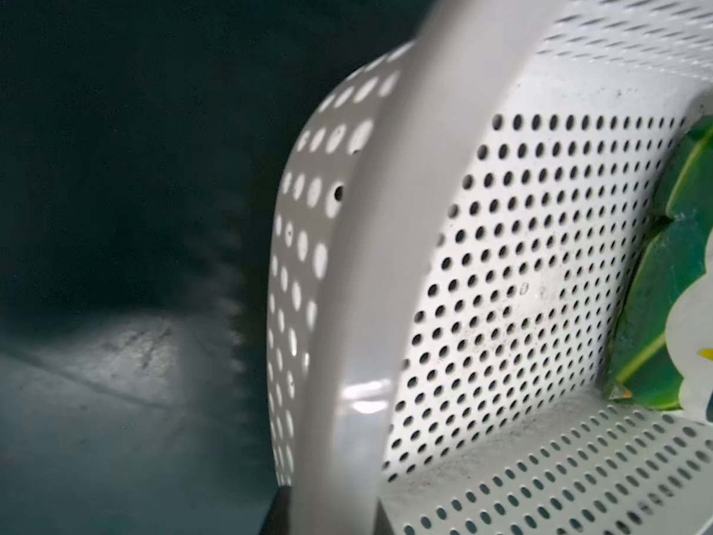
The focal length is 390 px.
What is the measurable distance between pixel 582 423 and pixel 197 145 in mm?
254

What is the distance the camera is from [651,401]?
24.3cm

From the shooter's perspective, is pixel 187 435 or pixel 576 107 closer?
pixel 187 435

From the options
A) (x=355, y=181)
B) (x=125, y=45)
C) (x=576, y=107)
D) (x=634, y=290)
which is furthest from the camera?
(x=634, y=290)

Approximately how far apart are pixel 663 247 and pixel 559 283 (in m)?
0.068

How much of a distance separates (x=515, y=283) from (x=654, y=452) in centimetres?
13.8

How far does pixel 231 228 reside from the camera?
12.1cm

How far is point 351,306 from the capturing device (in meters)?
0.062

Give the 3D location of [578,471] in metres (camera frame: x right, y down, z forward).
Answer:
(0.118, 0.103, 0.215)

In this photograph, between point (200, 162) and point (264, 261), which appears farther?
point (264, 261)

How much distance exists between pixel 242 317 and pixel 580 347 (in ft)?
0.690

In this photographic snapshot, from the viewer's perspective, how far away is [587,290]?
0.229 m

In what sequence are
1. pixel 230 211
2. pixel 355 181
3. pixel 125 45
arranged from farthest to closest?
pixel 230 211, pixel 125 45, pixel 355 181

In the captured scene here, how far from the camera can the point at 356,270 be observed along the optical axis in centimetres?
6.2

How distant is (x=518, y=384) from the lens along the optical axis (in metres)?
0.223

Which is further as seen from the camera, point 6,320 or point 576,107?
point 576,107

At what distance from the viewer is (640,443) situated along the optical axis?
24.0 centimetres

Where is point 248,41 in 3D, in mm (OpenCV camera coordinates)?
(-30, -57, 107)

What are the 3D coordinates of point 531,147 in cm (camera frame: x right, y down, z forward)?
(7.1, -4.6, 17.0)

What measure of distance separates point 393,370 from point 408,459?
0.147m

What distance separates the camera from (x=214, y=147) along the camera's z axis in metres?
0.111

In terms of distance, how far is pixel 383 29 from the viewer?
0.127 meters

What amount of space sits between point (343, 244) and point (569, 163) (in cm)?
16.1
